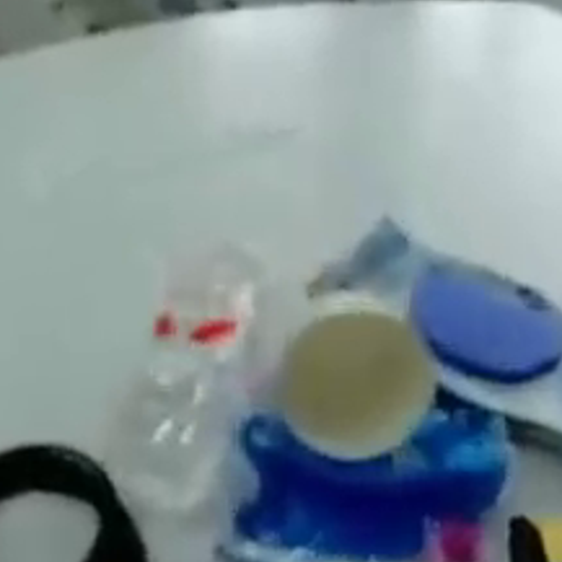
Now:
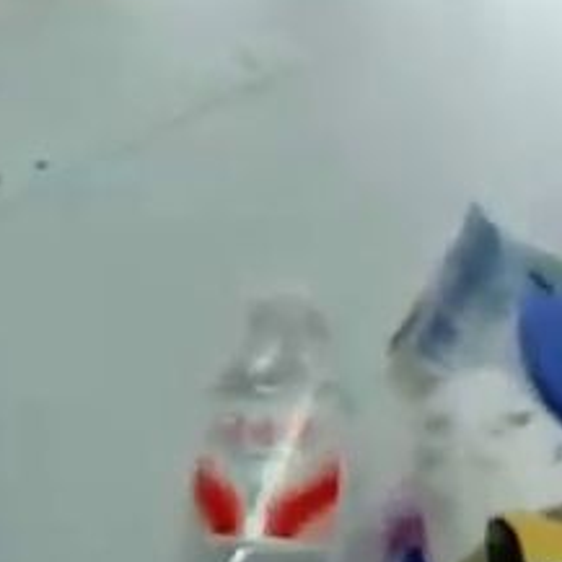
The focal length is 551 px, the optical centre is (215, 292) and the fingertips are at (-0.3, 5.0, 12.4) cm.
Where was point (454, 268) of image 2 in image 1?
[361, 254]
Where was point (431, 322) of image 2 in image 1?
[339, 283]
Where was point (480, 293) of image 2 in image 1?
[380, 273]
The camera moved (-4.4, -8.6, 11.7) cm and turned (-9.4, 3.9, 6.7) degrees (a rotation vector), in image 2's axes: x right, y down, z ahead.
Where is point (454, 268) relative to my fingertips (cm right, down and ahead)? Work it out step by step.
Same point in image 1: (361, 254)
Lens distortion: too large to triangulate
Depth by eye ≈ 24.8 cm
Right of the camera ≈ 11.5 cm
Down from the camera ≈ -1.2 cm
Offset = (right, down, depth) − fingertips = (11.5, -1.2, 24.8) − (-0.3, 5.0, 12.4) = (11.8, -6.2, 12.4) cm
Between the fingers? no
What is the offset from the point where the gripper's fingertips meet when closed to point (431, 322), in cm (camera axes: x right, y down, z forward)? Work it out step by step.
Same point in image 1: (339, 283)
Lens distortion: significant, but it mostly cancels in the depth
With the camera's turn undone = (339, 283) rotated by (9.4, -3.9, -6.7) degrees = (295, 180)
Shift in y = 180 − 322 = -142 px
Pixels from centre = 180 − 292 = -112 px
Depth = (focal length × move down − pixels from centre × move ahead) / shift = (551 × (-8.6) − (-112) × 11.7) / (-142) = (-4738.6 − (-1310.4)) / (-142) = -3428.2 / (-142) = 24.1 cm
Right of the camera ≈ 10.0 cm
Down from the camera ≈ 1.4 cm
Offset = (right, down, depth) − fingertips = (10.0, 1.4, 24.1) − (-0.3, 5.0, 12.4) = (10.3, -3.6, 11.7) cm
Between the fingers? no
